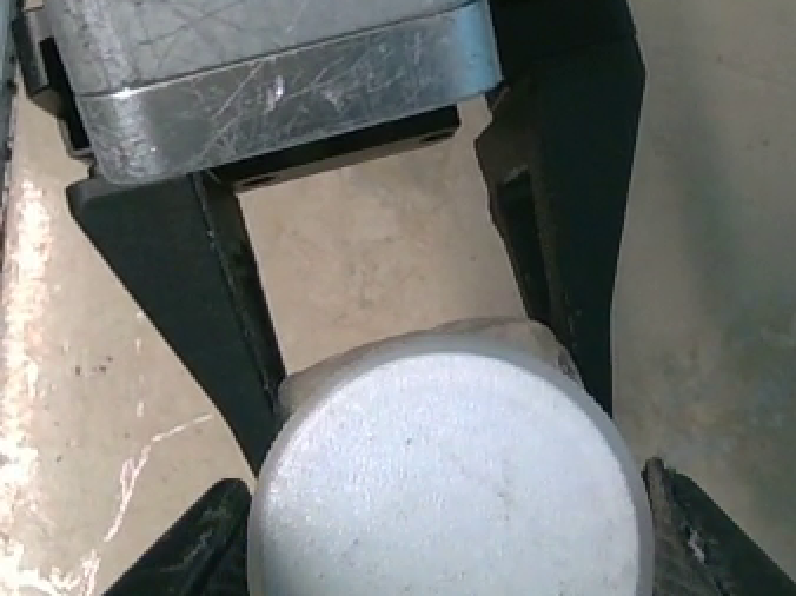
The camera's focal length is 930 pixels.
Along the viewing direction, how far away is the round white plastic cap?
1. 0.040 m 2. 0.083 m
2. 0.083 m
